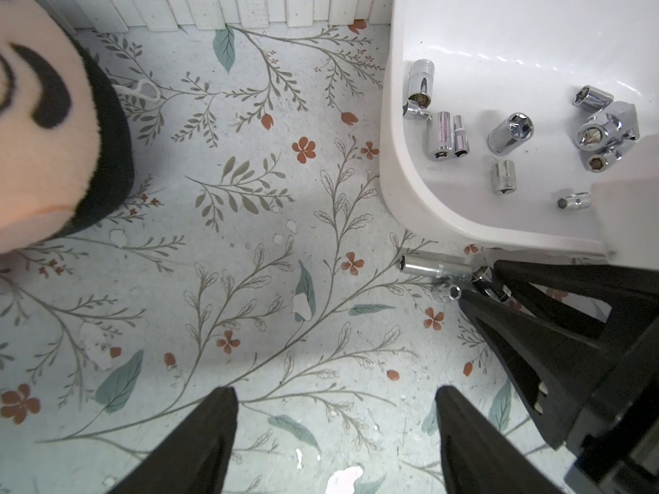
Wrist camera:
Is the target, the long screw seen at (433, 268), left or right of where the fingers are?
Easy: right.
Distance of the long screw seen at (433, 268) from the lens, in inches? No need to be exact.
Depth: 7 in.
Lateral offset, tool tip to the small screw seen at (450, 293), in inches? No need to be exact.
3 in right, roughly.
